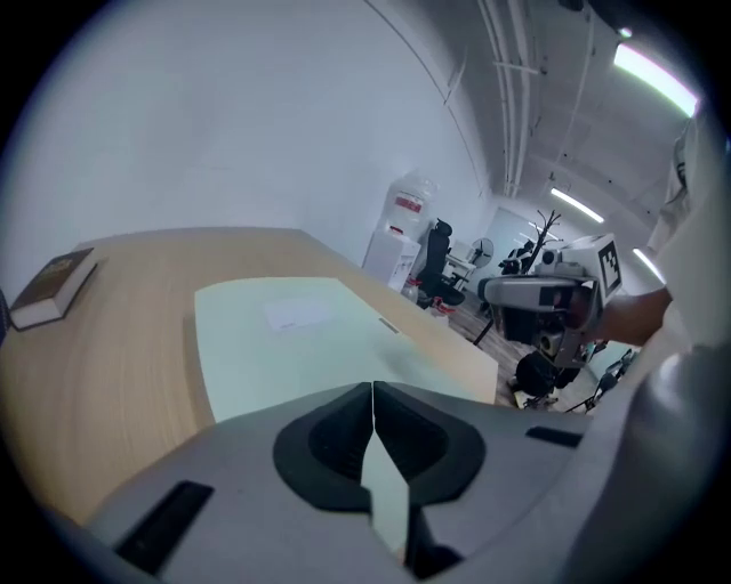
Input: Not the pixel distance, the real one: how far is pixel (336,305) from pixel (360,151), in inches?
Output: 38.6in.
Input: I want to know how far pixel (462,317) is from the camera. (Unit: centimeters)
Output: 253.0cm.
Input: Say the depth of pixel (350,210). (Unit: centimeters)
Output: 101.5cm.
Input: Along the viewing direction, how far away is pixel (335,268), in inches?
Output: 21.5in.
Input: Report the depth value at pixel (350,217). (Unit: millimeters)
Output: 1046mm.
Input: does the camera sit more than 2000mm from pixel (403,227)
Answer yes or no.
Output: No.
